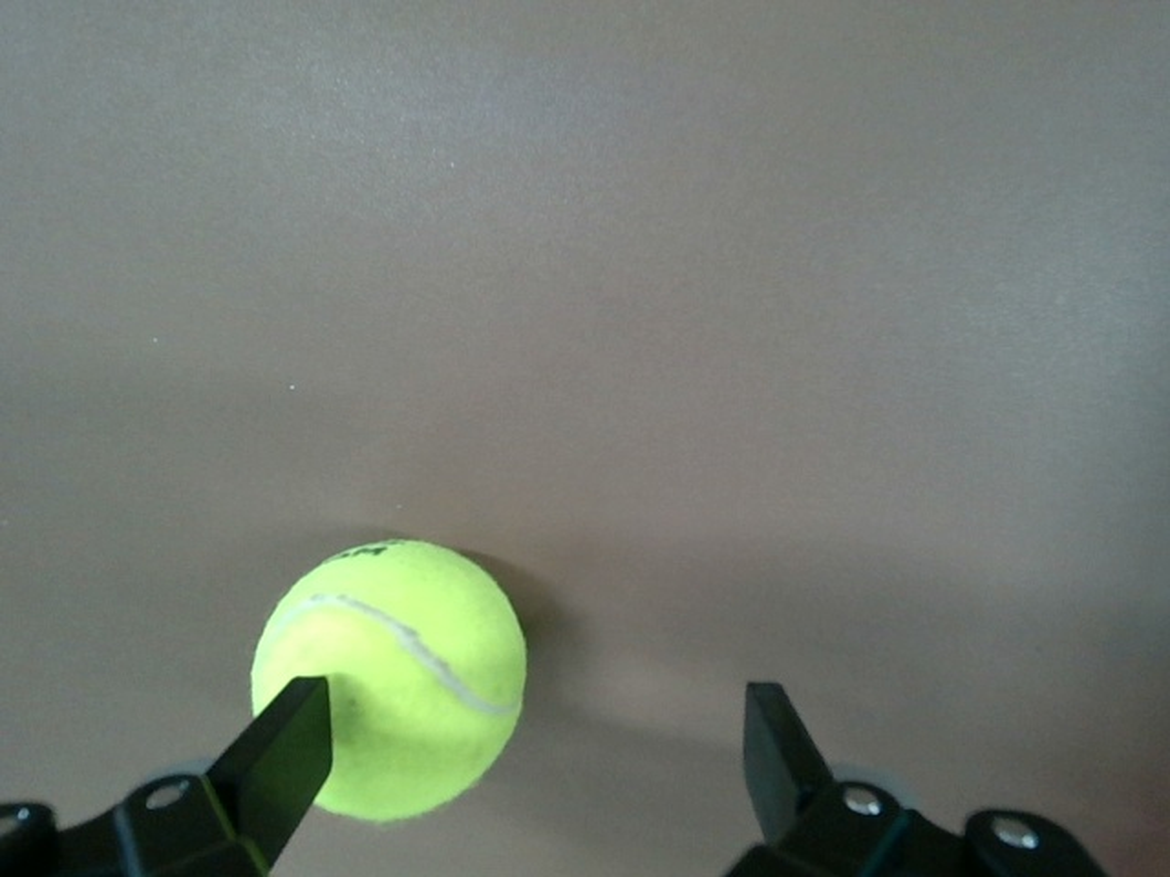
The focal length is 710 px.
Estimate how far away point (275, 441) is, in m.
0.20
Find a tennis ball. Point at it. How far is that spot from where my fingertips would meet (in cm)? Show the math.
Where the fingertips would meet: at (543, 698), depth ≈ 16.4 cm
Tennis ball: at (412, 634), depth ≈ 15.8 cm
Ahead = object depth − fingertip depth = 15.8 − 16.4 = -0.6 cm
Right of the fingertips ≈ -2.9 cm
Down from the fingertips ≈ -1.6 cm
Distance = √(ahead² + right² + down²) = √((-0.6)² + (-2.9)² + (-1.6)²) = 3.4 cm
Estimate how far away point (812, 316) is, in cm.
19.0
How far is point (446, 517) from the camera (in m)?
0.20
